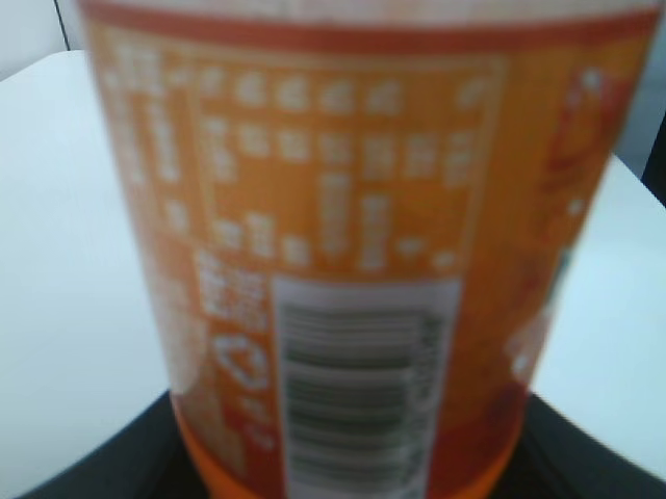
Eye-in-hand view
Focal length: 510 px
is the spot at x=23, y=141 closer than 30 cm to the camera no
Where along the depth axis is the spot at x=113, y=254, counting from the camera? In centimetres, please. 27.8 cm
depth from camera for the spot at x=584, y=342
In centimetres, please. 22.4 cm
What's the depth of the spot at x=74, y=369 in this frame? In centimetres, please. 21.4 cm
